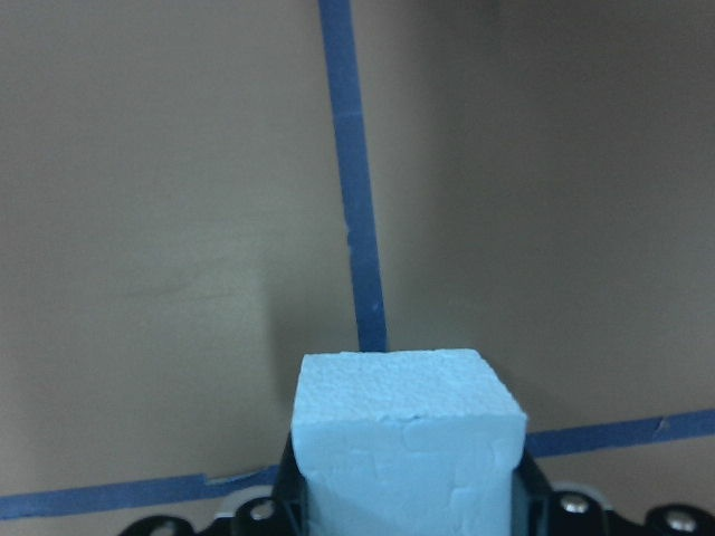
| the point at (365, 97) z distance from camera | 6.7 in |
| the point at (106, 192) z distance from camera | 6.8 in |
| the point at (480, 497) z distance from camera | 5.0 in |
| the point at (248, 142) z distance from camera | 6.8 in |
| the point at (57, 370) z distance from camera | 7.1 in |
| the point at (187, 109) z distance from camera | 6.7 in |
